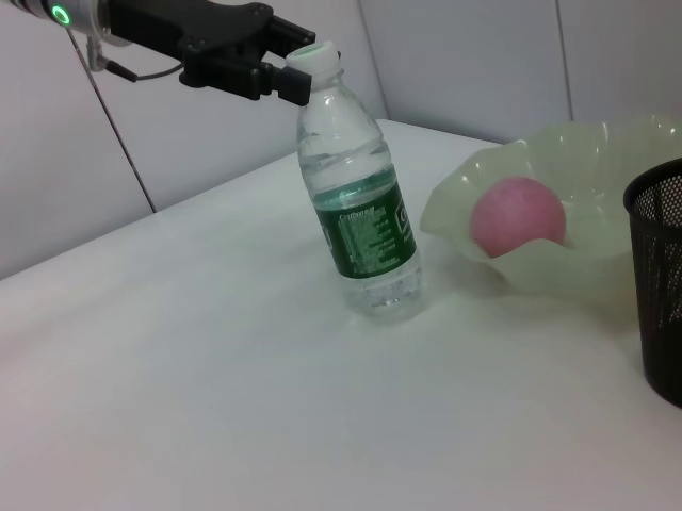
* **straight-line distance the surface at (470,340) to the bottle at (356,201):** 11.6 cm
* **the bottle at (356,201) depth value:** 42.1 cm
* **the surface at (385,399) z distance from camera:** 38.4 cm
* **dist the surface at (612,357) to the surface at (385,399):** 13.0 cm
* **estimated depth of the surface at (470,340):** 41.2 cm
